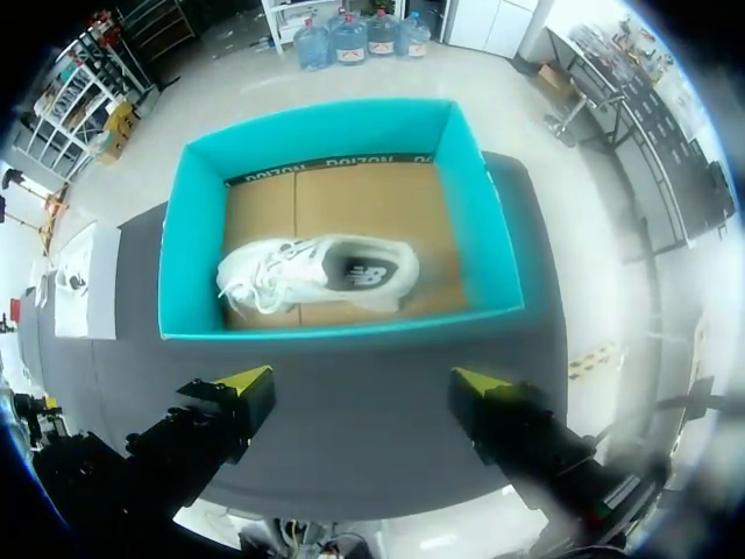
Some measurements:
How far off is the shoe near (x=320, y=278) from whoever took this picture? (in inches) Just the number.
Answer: 9.7
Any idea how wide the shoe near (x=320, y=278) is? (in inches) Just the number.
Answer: 2.9
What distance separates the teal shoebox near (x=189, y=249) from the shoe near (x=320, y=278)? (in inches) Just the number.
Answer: 8.3
